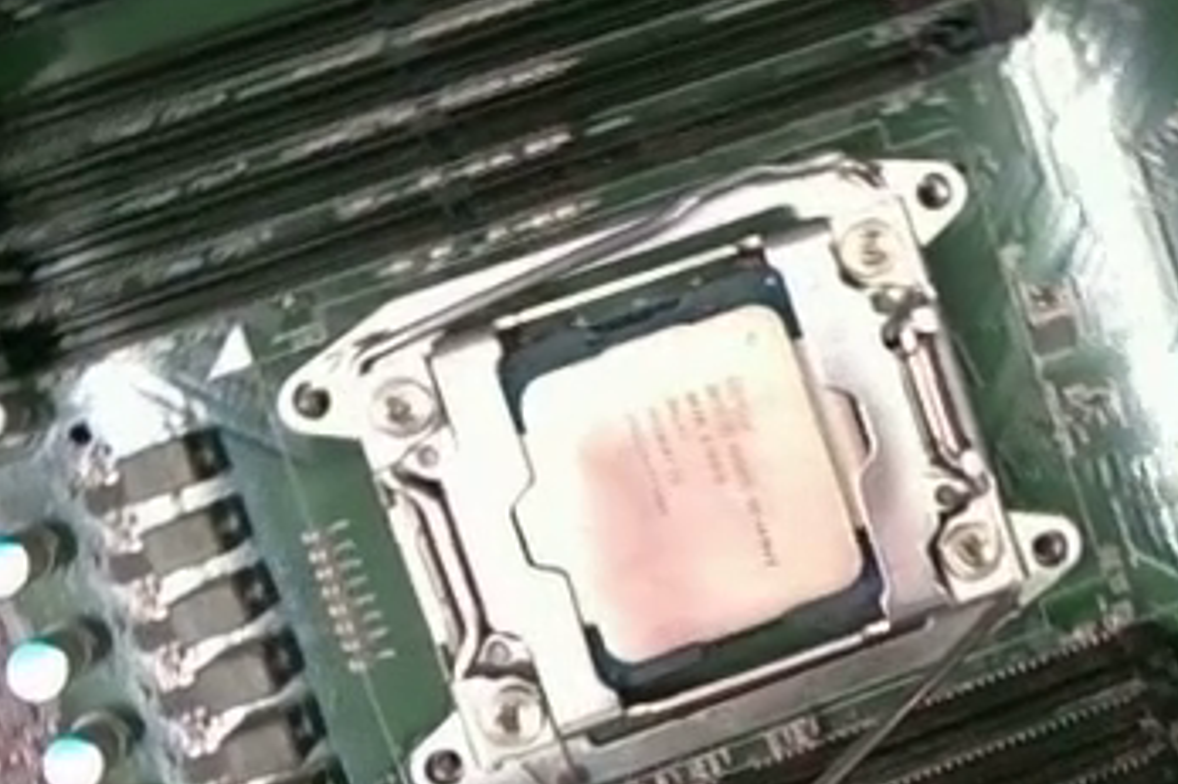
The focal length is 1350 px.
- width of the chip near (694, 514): 0.045 meters
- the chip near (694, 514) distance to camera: 0.191 meters
